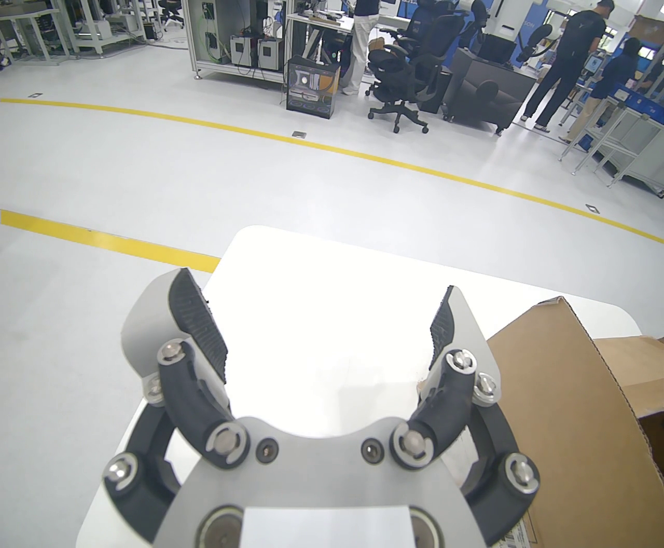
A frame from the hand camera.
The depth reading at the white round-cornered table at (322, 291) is 0.49 metres.
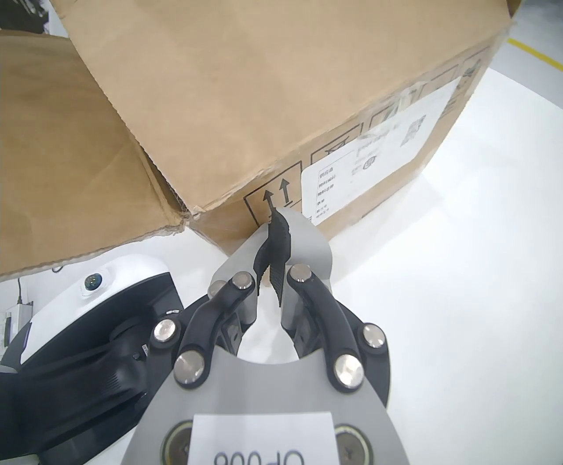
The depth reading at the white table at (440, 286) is 0.19 metres.
